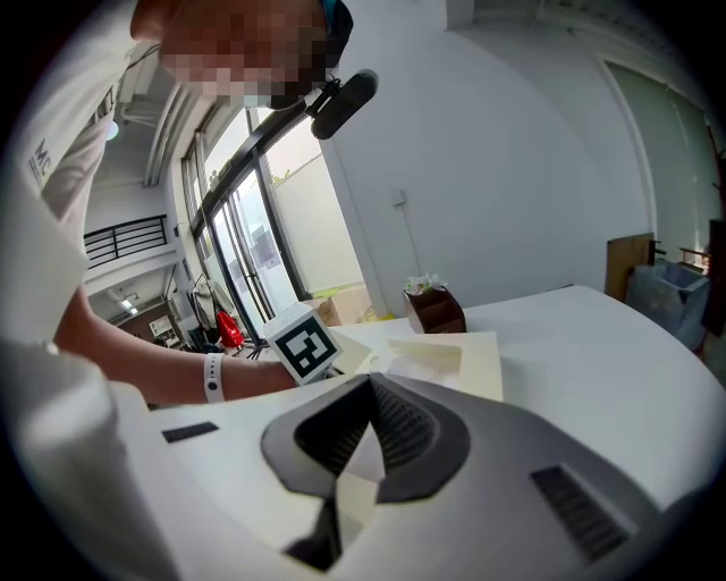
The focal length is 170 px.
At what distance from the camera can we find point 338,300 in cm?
167.0

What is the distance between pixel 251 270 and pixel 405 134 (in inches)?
89.84

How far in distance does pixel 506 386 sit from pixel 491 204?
95.1 cm

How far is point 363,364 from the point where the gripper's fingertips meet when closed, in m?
0.324

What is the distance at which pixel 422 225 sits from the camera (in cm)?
94.5

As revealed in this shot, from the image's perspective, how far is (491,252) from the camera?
847 mm

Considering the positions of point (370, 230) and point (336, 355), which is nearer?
point (336, 355)

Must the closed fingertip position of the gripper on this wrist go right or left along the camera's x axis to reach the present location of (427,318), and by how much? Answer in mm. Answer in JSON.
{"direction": "right", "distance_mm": 154}

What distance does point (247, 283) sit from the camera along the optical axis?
84.50 inches

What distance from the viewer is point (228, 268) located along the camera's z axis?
7.621 feet

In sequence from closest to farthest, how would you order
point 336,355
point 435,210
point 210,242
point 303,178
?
point 336,355 → point 435,210 → point 303,178 → point 210,242

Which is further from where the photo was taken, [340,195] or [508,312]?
[340,195]

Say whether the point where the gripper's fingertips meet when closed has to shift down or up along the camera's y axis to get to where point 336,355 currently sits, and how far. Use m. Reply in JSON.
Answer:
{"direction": "down", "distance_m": 0.024}

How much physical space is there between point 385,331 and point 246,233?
2.301m

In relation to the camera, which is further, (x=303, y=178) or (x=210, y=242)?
(x=210, y=242)

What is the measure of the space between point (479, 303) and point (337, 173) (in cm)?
123.9

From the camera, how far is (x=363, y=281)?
5.016 feet

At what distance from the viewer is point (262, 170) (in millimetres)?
1481

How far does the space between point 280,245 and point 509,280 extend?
6.594 ft

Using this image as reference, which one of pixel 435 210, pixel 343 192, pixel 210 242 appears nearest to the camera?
pixel 435 210

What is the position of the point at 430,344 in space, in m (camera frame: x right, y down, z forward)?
(0.123, 0.107, 0.313)

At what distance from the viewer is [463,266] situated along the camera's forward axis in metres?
0.931

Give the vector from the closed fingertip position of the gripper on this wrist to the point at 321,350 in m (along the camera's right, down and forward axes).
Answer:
(-0.044, 0.016, 0.078)

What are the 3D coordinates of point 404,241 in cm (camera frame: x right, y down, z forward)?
(23.1, -29.2, 101.4)

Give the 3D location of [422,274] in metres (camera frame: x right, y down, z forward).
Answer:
(0.348, -0.093, 1.037)

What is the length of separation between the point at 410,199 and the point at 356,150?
478 millimetres

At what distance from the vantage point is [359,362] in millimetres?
413
